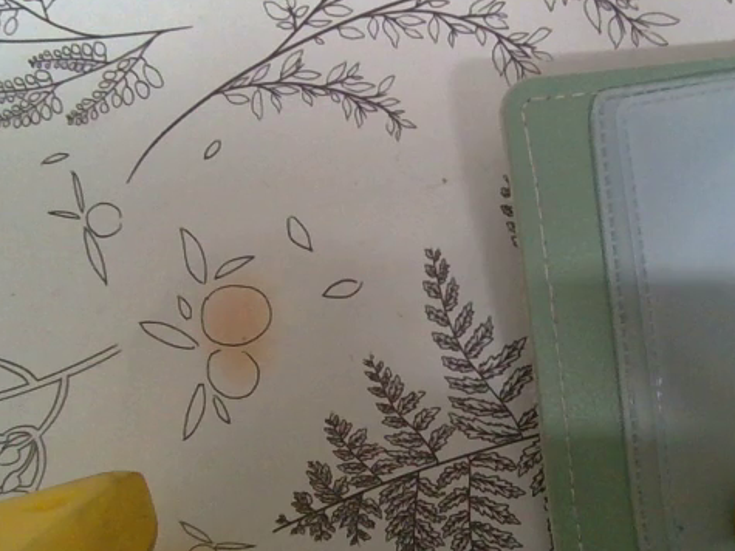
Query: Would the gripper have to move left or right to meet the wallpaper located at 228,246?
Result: Left.
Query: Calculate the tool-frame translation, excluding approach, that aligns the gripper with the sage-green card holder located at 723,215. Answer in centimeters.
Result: Go 4.2 centimeters to the right and 4.0 centimeters up.
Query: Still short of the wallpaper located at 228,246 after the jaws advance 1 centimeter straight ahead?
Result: yep
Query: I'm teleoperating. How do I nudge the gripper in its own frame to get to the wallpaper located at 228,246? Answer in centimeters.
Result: Measured from the fingertips in the end effector's frame, the wallpaper located at 228,246 lies 3.9 centimeters to the left, 3.0 centimeters up and 2.8 centimeters forward.
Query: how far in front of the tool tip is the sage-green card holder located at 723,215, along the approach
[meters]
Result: 0.018 meters along the approach axis.
